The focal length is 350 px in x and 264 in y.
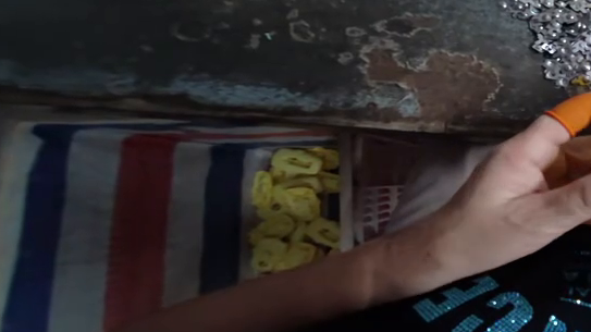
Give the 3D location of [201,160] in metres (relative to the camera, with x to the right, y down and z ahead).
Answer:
(-0.173, -0.019, 1.104)

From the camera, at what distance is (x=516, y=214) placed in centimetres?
13.1

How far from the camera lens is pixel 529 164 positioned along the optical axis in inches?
5.41

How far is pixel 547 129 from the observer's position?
134 mm

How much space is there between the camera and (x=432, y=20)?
252mm

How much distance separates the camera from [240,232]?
3.921ft

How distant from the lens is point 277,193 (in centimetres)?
114.0

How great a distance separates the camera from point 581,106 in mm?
129

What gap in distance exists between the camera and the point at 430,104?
24.9cm

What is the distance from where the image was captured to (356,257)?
19.7cm
